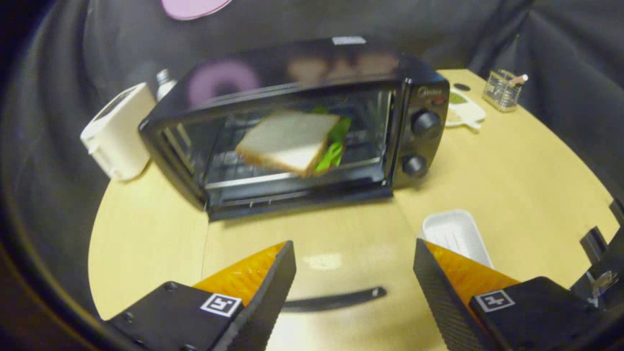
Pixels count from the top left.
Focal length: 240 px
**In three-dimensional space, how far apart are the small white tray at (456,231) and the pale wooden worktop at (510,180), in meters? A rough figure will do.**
around 0.17 m

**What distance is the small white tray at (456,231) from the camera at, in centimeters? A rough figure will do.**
around 26 cm

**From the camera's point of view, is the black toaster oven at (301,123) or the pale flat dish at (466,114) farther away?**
the pale flat dish

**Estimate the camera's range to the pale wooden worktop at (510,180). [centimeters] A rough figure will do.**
around 30 cm

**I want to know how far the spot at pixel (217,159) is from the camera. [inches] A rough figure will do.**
around 14 in

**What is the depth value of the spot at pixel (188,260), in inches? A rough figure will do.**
around 12 in

